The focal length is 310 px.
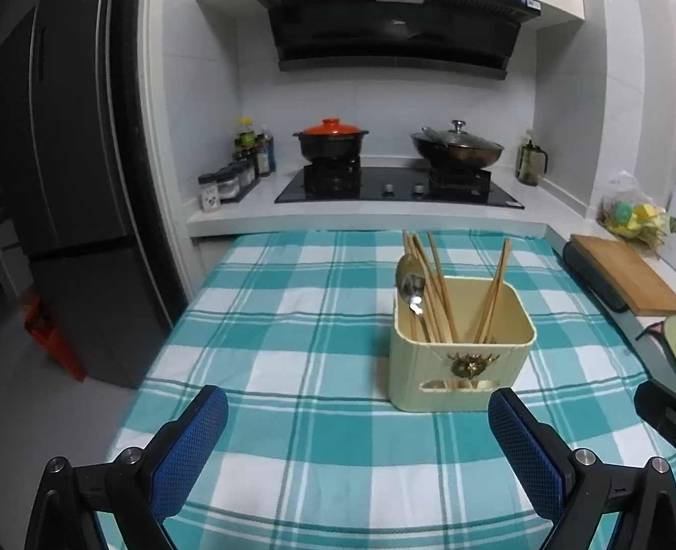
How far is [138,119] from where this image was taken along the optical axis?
587 mm

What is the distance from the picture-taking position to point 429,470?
284 mm

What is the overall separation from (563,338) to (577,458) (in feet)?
1.623

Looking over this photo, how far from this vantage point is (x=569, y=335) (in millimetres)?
431

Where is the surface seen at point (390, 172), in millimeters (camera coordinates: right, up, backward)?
(193, 387, -1118)

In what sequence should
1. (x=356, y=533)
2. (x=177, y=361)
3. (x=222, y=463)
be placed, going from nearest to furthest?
1. (x=356, y=533)
2. (x=222, y=463)
3. (x=177, y=361)

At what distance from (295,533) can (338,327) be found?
0.321m

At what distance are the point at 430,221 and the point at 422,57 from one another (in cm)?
69.2

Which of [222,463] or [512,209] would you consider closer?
[222,463]

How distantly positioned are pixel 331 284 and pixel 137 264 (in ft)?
2.121

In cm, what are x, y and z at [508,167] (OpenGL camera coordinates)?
(74.4, 49.3, -118.5)

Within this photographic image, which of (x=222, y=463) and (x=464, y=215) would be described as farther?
(x=464, y=215)

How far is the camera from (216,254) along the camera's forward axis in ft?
2.866

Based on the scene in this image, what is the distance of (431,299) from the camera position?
0.380m

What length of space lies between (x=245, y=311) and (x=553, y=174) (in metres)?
1.178

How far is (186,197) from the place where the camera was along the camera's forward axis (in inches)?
31.77

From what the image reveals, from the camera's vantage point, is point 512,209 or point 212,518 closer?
point 212,518

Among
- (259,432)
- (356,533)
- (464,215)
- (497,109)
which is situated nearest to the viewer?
(356,533)

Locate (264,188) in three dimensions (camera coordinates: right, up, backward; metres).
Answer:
(-0.248, 0.292, -1.012)

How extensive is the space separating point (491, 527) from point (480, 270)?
1.689ft

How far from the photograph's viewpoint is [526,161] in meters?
1.055

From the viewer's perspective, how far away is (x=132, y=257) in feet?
2.657

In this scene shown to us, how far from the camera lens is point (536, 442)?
68 millimetres
